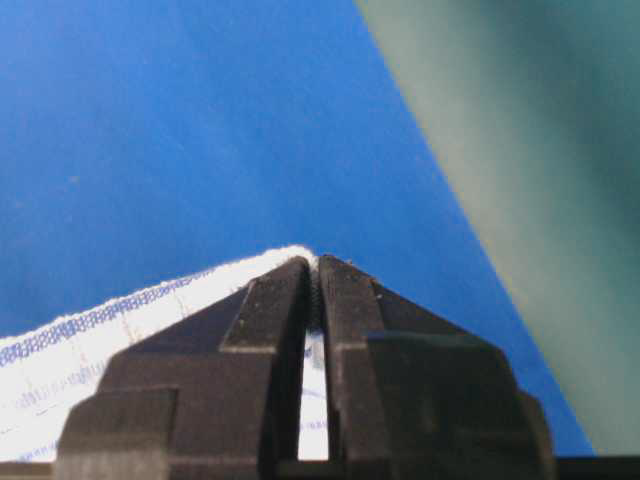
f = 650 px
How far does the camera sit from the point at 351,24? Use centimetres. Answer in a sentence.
The photo places the point at 351,24 at a depth of 34.5 cm.
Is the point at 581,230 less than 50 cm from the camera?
Yes
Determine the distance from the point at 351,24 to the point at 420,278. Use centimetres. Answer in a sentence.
Going straight from the point at 351,24 to the point at 420,278 covers 14.5 cm.
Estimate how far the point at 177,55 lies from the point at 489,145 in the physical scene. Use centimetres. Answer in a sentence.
distance from the point at 489,145 to the point at 177,55 is roughly 16.0 cm
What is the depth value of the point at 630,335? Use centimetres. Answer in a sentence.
The distance from the camera to the point at 630,335 is 29.3 cm.
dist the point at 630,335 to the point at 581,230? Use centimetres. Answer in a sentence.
Measured in 3D, the distance from the point at 630,335 to the point at 581,230 is 5.2 cm.
